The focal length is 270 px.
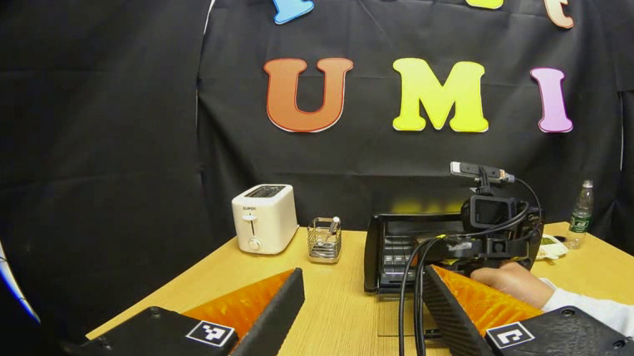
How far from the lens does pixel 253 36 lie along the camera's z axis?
0.82m

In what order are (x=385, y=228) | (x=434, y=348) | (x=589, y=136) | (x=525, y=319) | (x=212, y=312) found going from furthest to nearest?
(x=589, y=136), (x=385, y=228), (x=434, y=348), (x=212, y=312), (x=525, y=319)

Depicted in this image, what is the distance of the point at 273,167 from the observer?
0.88 metres

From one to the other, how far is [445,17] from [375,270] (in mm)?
920

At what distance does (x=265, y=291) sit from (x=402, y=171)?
2.400 feet

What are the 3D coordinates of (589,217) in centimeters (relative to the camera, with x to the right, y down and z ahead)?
(64.8, 13.4, 38.0)

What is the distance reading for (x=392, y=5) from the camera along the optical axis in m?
0.71

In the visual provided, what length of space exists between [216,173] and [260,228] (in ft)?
1.44

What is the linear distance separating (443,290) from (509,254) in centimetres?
23.5

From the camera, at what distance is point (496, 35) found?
647 millimetres

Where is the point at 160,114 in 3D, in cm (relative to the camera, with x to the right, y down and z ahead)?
(-51.6, -21.3, 72.6)

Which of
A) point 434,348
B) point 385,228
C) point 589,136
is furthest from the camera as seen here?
point 589,136

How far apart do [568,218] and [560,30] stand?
0.88m

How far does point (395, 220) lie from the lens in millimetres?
394

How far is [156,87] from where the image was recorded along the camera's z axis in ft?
2.26

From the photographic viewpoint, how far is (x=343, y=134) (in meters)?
0.81

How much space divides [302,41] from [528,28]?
2.782ft

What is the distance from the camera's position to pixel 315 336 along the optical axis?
0.34m

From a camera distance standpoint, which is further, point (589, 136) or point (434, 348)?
point (589, 136)

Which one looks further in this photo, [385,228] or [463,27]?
[463,27]

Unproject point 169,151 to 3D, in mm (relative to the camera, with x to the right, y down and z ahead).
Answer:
(-492, -85, 773)

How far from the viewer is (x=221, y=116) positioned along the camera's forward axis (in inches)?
34.43

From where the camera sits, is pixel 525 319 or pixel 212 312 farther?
pixel 212 312
